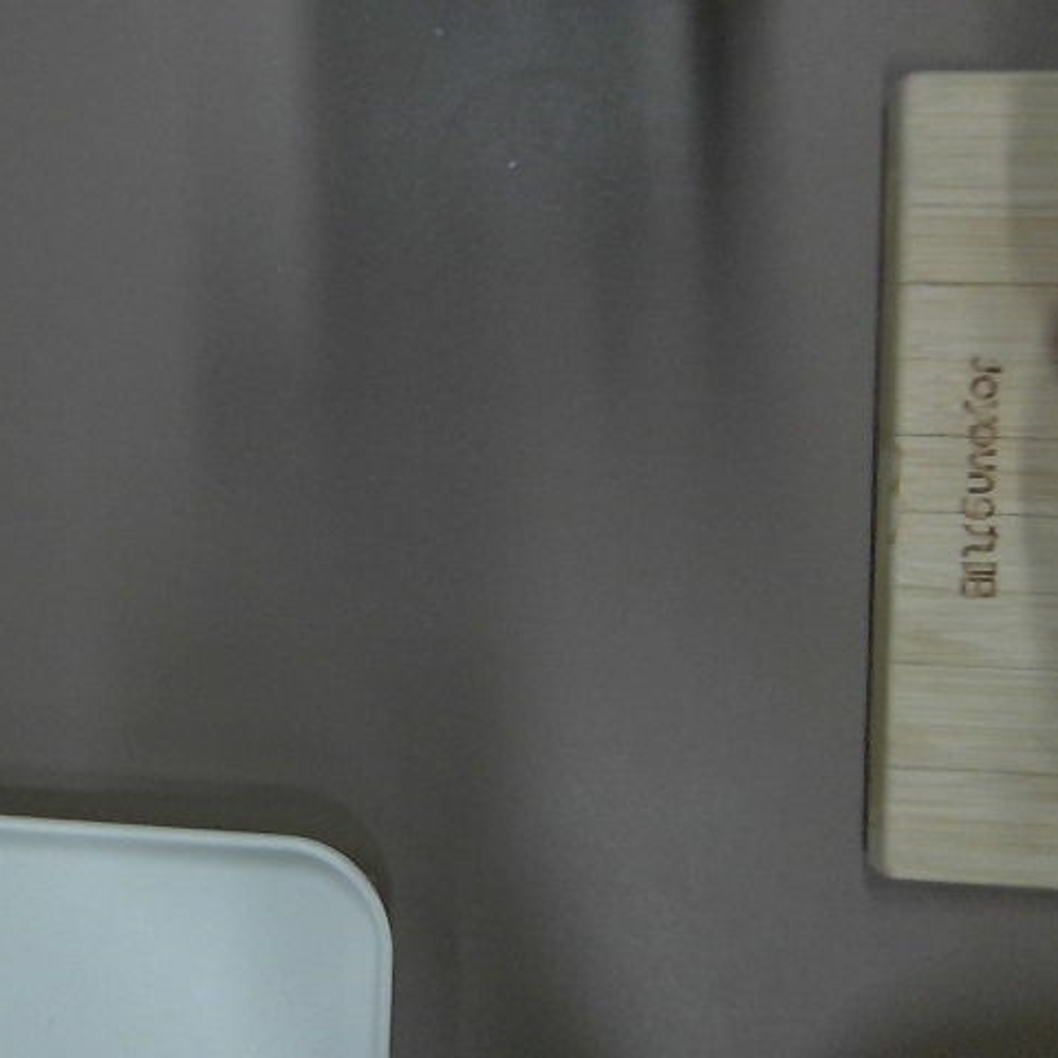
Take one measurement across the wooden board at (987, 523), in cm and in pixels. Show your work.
True size ≈ 23.8 cm
Edges: (987, 73), (987, 882)
Size in pixels = 882 - 73 = 809 px
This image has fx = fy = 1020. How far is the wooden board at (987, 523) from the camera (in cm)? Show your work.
Distance = focal length * true size / size in pixels = 1020 * 23.8 / 809 = 30.0 cm
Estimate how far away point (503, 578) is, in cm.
32.1
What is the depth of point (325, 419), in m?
0.328
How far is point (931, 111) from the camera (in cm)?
30.1
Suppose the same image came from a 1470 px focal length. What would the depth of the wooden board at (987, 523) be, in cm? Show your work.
Distance = focal length * true size / size in pixels = 1470 * 23.8 / 809 = 43.2 cm
